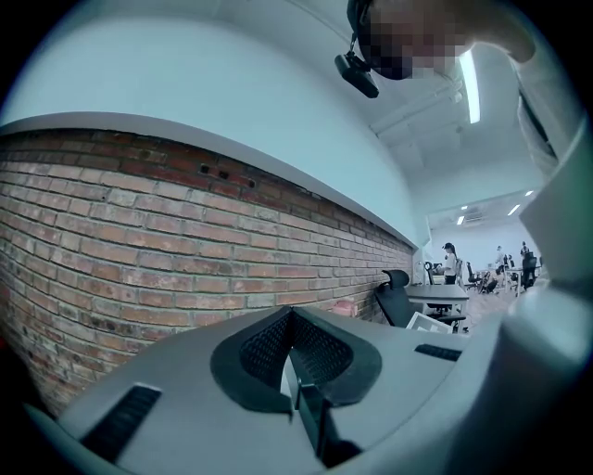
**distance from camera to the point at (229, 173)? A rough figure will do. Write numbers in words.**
fifty-one centimetres

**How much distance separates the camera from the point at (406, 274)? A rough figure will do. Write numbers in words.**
one hundred five centimetres

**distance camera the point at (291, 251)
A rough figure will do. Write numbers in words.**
sixty-three centimetres

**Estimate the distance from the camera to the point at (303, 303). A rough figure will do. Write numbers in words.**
sixty-three centimetres

